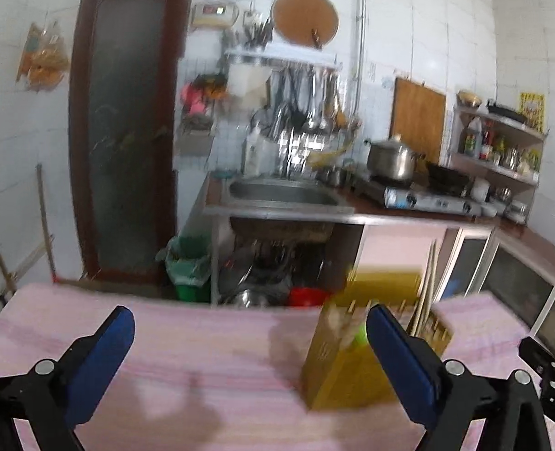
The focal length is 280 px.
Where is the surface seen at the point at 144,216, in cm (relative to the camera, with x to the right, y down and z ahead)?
(-75.0, -5.6, 148.9)

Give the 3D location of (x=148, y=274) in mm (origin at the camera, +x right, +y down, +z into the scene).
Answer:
(-800, 305, 1618)

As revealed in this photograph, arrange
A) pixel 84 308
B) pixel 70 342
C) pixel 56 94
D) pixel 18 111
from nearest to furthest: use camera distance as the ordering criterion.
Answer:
pixel 70 342, pixel 84 308, pixel 18 111, pixel 56 94

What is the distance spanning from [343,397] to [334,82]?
1.45 meters

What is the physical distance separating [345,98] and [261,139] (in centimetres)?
52.6

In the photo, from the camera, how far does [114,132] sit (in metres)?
1.28

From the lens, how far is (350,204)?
117.3 cm

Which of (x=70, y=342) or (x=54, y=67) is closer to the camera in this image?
(x=70, y=342)

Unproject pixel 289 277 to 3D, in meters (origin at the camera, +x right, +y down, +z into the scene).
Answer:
(0.069, 0.282, 1.527)

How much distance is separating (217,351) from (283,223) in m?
0.76

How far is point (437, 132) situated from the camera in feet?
5.23

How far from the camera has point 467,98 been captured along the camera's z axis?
1.47 m

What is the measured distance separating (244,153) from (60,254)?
1.35 m

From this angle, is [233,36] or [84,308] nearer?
[84,308]

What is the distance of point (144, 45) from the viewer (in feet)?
3.72

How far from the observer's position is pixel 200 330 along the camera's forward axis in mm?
396

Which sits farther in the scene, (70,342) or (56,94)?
(56,94)

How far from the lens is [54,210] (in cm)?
132.9

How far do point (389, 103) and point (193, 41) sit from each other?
113.9 centimetres

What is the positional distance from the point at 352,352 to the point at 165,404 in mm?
221

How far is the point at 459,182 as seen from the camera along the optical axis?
1.29 metres

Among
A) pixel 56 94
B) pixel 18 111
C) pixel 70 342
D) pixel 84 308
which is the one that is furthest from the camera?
pixel 56 94

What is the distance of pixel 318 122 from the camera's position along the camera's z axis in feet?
4.50
